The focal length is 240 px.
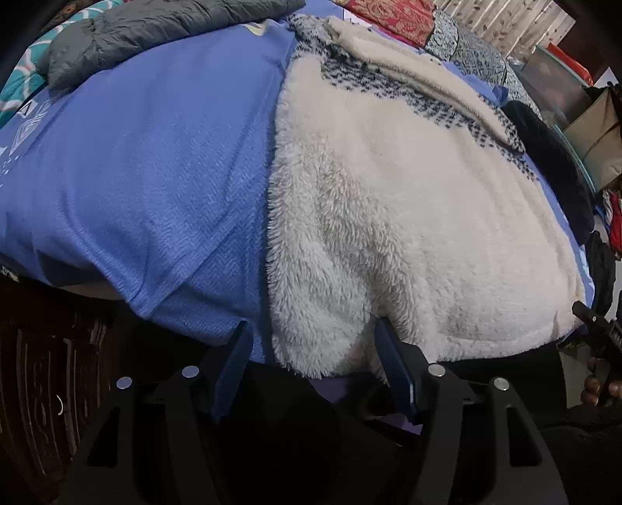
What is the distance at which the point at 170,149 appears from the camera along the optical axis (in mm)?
105

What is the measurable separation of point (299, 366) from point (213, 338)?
44 millimetres

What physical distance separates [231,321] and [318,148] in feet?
0.294

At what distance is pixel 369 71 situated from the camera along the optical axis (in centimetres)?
19.5

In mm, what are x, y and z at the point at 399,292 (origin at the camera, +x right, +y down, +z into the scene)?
(39, 13, 102)

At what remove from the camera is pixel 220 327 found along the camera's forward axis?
0.103m

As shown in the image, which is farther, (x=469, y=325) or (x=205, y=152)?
(x=469, y=325)

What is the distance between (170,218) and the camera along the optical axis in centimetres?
9.7

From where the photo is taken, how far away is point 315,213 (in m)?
0.100

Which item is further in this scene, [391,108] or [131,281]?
[391,108]

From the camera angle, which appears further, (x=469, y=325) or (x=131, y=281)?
(x=469, y=325)

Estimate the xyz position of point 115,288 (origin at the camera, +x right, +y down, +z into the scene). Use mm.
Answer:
(-99, 12, 90)

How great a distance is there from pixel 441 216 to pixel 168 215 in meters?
0.148

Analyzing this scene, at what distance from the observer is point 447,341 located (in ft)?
0.453

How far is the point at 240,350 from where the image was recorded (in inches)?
3.61

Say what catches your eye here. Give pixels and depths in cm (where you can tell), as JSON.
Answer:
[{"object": "blue blanket", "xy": [147, 163], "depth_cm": 10.0}, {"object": "grey padded jacket", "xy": [155, 27]}, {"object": "large cream fleece garment", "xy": [408, 217], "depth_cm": 11.3}, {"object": "teal patterned cloth", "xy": [23, 78]}, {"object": "black garment", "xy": [551, 163]}]

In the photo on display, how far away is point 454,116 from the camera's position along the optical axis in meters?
0.210

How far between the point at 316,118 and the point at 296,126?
0.052 feet
